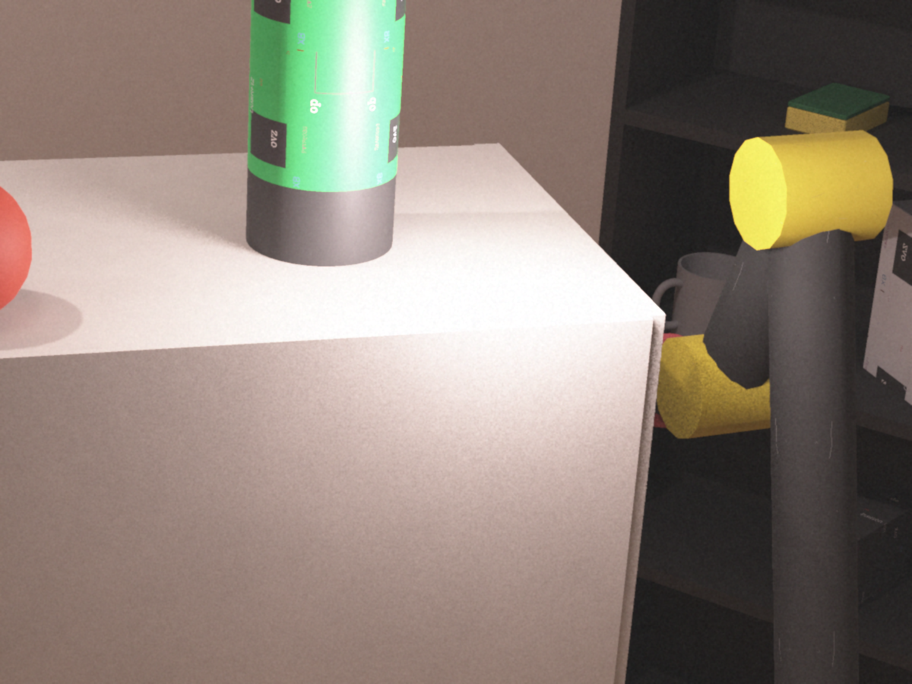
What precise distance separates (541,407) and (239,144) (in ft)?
9.770

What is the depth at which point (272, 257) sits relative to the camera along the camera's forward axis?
1.052m

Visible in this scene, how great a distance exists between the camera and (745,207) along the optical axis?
1.122 meters

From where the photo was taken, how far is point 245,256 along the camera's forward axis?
1.053 m

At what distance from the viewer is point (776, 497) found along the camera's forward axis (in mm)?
1140

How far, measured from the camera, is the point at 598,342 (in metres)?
1.007

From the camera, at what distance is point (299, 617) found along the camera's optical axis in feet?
3.348

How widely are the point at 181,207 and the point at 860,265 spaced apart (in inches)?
63.08

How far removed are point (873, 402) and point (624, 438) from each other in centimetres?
142.1

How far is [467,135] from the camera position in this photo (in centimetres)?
402.8

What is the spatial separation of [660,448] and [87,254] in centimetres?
180.6

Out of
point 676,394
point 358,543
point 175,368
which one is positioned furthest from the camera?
point 676,394

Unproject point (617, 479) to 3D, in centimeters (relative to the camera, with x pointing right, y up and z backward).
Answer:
(8.1, -6.9, -104.2)

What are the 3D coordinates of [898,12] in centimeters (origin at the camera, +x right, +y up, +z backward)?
(52.0, 38.7, -245.2)

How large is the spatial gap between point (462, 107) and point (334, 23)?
3.020 metres

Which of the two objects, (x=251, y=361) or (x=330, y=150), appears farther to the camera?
(x=330, y=150)

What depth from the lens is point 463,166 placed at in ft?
3.954

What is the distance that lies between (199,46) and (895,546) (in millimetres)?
1807

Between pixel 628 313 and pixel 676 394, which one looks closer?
pixel 628 313

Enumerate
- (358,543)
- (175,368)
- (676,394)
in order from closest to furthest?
(175,368) < (358,543) < (676,394)

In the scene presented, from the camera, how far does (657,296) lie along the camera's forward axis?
2.484 metres

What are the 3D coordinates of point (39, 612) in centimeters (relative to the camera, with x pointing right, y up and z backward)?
(-19.5, -12.7, -97.8)

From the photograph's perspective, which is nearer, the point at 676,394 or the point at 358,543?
the point at 358,543
